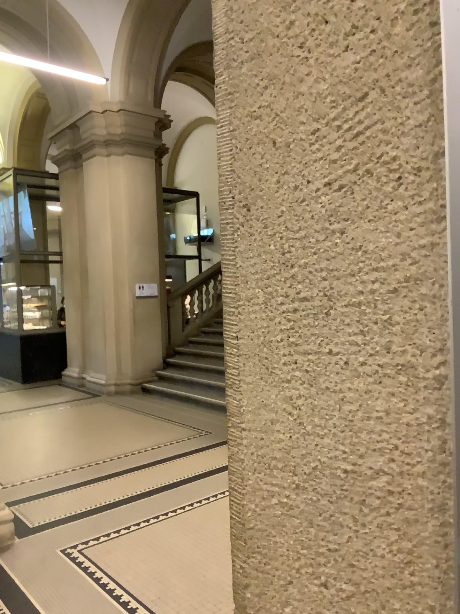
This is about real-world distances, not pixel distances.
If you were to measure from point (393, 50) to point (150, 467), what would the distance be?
477 cm

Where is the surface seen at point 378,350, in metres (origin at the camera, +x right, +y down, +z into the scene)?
(0.09, 0.03, 0.32)

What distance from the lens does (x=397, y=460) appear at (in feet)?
1.04

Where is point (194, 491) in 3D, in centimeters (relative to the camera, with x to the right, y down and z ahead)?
(-28, 154, 414)

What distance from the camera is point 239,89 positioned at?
1.37 ft

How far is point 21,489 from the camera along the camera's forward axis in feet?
13.9

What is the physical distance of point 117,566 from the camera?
3092mm

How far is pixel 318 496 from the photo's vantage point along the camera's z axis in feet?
1.21

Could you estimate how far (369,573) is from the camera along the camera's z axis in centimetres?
34

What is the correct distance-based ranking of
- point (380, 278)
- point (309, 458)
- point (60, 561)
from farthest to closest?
point (60, 561) → point (309, 458) → point (380, 278)

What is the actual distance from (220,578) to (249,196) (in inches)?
119

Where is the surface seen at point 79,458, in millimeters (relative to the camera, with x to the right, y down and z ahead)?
(-1455, 1530, 4980)

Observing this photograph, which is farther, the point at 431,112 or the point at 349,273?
the point at 349,273

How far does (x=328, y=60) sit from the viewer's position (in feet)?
1.13

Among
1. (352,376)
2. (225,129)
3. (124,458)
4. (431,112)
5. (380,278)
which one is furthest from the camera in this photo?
(124,458)

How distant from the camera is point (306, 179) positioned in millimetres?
363

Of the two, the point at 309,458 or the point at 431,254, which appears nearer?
the point at 431,254

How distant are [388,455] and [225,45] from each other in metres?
0.34

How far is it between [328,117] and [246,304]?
16 centimetres

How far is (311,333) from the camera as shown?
0.37 metres

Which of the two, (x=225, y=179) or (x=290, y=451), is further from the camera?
(x=225, y=179)

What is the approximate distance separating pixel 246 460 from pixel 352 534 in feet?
0.34

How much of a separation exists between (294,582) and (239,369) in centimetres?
17
